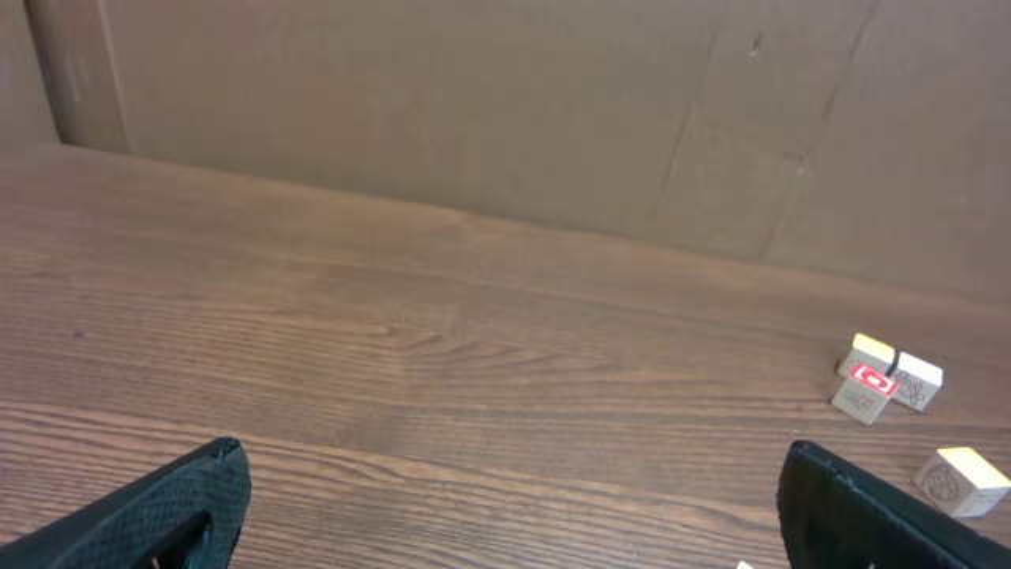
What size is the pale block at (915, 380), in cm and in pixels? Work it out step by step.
True span ~ 3.6 cm
Opposite edges: (906, 403), (923, 363)
Span in pixels = sqrt((923 - 906)**2 + (403 - 363)**2) = 43 px
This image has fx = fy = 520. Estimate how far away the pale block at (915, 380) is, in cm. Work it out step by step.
Distance from the camera = focal length * true span / span in pixels = 520 * 3.6 / 43 = 43.5 cm
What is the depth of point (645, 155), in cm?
58.1
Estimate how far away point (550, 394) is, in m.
0.362
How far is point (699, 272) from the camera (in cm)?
57.2
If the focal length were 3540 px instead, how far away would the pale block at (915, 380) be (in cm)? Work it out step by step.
Distance from the camera = focal length * true span / span in pixels = 3540 * 3.6 / 43 = 296.4 cm
